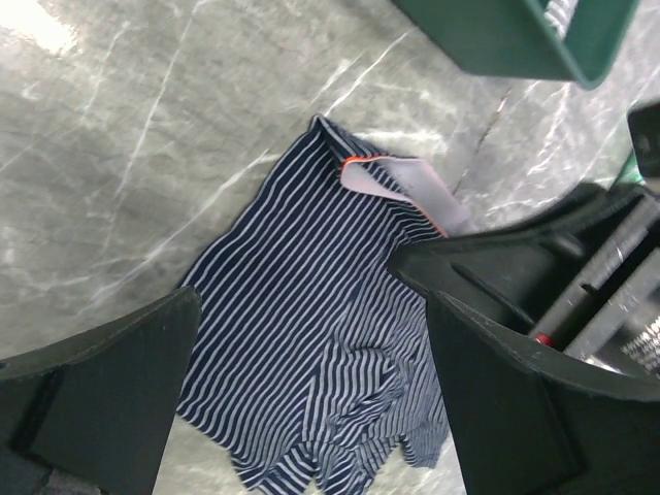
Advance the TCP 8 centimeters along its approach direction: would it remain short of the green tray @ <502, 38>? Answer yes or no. Yes
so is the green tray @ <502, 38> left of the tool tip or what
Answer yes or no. No
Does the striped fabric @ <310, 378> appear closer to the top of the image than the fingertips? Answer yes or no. No
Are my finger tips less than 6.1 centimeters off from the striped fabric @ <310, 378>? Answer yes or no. No
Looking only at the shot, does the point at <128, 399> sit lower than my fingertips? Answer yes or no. Yes
